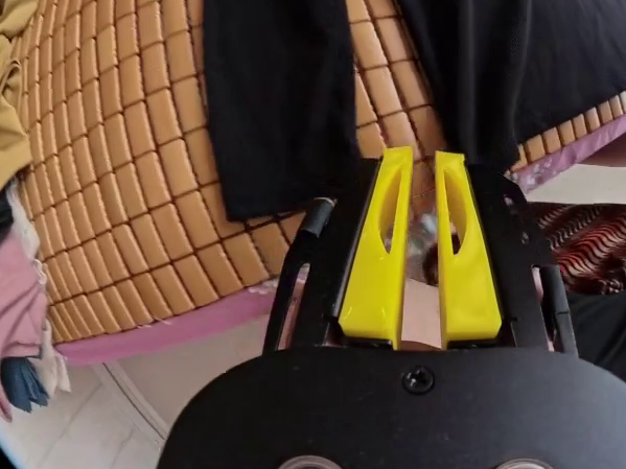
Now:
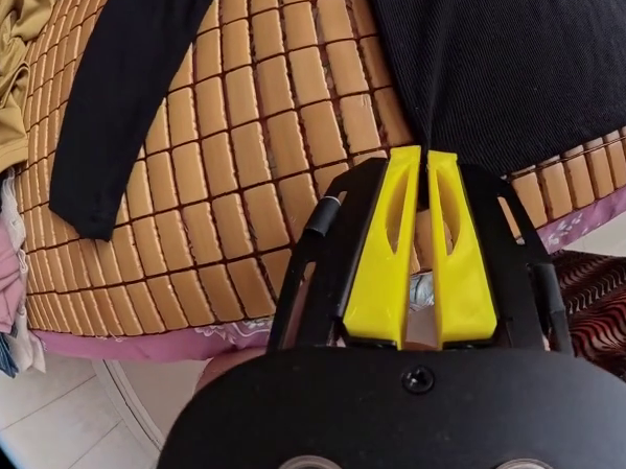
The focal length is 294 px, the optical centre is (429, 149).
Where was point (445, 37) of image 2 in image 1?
[446, 19]
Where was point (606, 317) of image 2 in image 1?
[577, 251]
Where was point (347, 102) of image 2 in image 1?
[374, 74]
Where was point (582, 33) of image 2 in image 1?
[550, 14]
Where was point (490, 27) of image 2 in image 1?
[480, 10]
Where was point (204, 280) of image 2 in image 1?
[255, 240]
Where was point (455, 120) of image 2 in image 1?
[458, 86]
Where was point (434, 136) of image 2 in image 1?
[444, 99]
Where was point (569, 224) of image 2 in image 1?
[544, 166]
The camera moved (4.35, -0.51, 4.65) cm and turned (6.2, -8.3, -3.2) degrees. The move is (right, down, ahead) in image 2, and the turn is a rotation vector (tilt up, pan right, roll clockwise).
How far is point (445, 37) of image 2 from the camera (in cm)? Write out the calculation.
In image 1: (446, 19)
Lens distortion: too large to triangulate
Depth by eye ≈ 19.6 cm
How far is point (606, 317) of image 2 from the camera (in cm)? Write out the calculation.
In image 1: (577, 251)
Lens distortion: too large to triangulate
Depth by eye ≈ 32.1 cm
